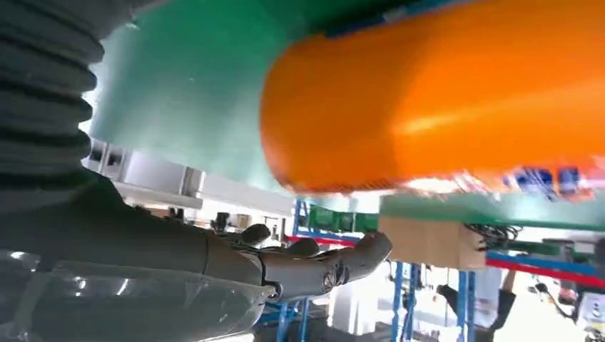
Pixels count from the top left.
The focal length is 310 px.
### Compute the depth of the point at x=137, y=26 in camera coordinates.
About 16.0 cm.

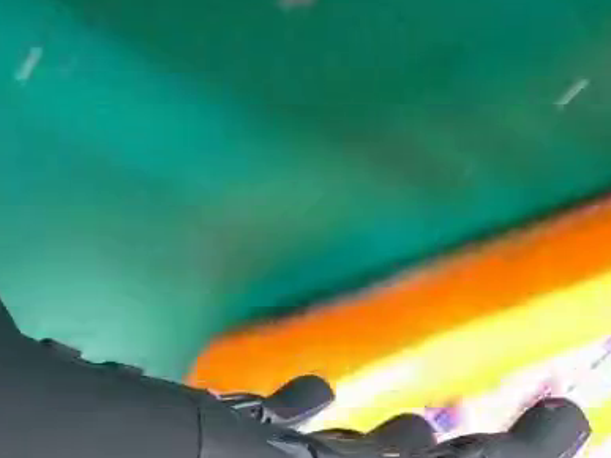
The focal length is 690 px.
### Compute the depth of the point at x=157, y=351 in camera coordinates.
About 33.3 cm.

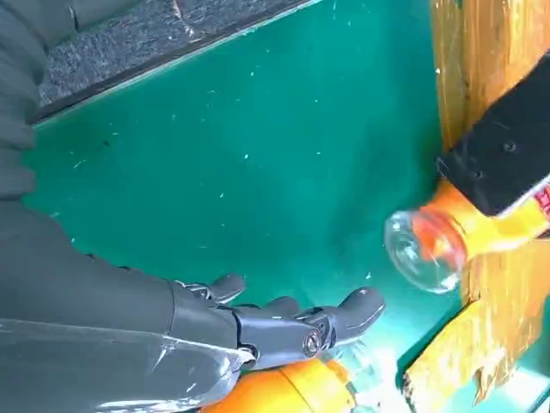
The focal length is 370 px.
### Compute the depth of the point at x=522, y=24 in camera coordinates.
About 28.9 cm.

